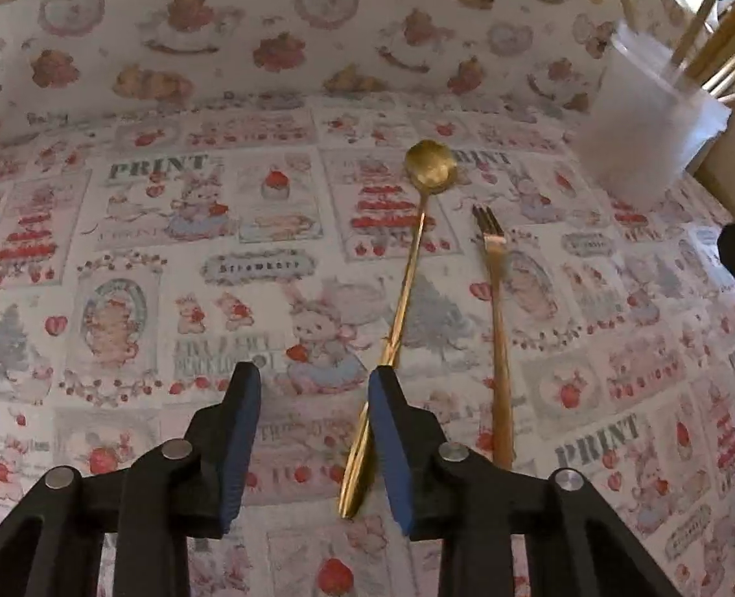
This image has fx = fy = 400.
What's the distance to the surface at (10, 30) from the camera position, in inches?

Depth: 4.0 inches.

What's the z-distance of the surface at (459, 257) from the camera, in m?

Roughly 0.173 metres from the viewpoint.

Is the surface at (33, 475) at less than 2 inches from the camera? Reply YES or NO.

NO

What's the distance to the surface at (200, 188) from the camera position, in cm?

It's 16.8 centimetres away.

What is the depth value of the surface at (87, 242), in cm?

The camera is 14.1 centimetres from the surface at (87, 242).

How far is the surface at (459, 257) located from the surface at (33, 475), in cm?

19.1 centimetres

